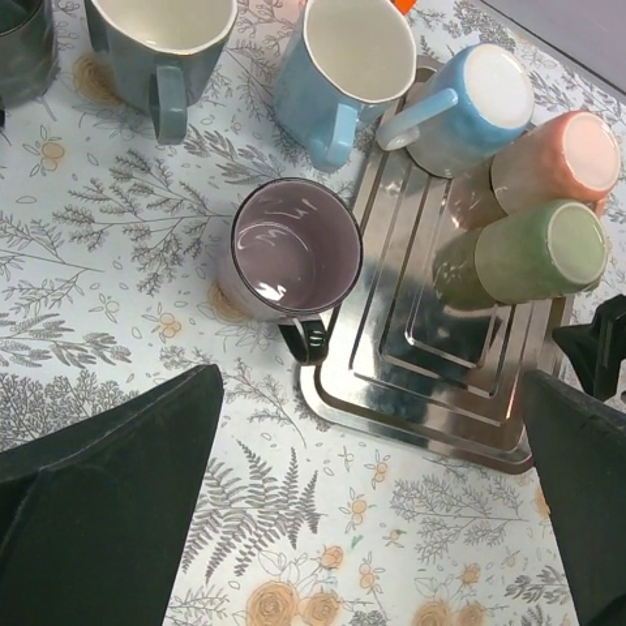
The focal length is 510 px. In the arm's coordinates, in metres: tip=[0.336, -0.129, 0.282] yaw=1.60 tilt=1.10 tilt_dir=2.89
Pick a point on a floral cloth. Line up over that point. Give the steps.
Floral cloth: at (327, 524)
Going straight down, the gripper lands at: (206, 387)
Error right in the image ≈ 0.100 m
Error up in the image ≈ -0.109 m
Image right, in the arm's axes = (cos(yaw), sin(yaw)) = (cos(1.60), sin(1.60)) = (-0.029, 1.000)
Image up, in the arm's axes = (-sin(yaw), cos(yaw)) = (-1.000, -0.029)
Move = error right * image right + error up * image up = 0.100 * (-0.029, 1.000) + (-0.109) * (-1.000, -0.029) = (0.106, 0.103) m
New position = tip + move = (0.336, -0.129) + (0.106, 0.103) = (0.442, -0.026) m
Length of the move = sqrt(0.106^2 + 0.103^2) = 0.148 m
Lined up to begin with (within 0.02 m)? 0.148 >= 0.02, so no
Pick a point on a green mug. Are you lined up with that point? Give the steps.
Green mug: at (543, 253)
Going straight down, the gripper lands at: (206, 387)
Error right in the image ≈ 0.244 m
Error up in the image ≈ 0.111 m
Image right, in the arm's axes = (cos(yaw), sin(yaw)) = (cos(1.60), sin(1.60)) = (-0.029, 1.000)
Image up, in the arm's axes = (-sin(yaw), cos(yaw)) = (-1.000, -0.029)
Move = error right * image right + error up * image up = 0.244 * (-0.029, 1.000) + 0.111 * (-1.000, -0.029) = (-0.118, 0.241) m
New position = tip + move = (0.336, -0.129) + (-0.118, 0.241) = (0.218, 0.112) m
Length of the move = sqrt((-0.118)^2 + 0.241^2) = 0.268 m
Lined up (within 0.02 m)? 0.268 >= 0.02, so no
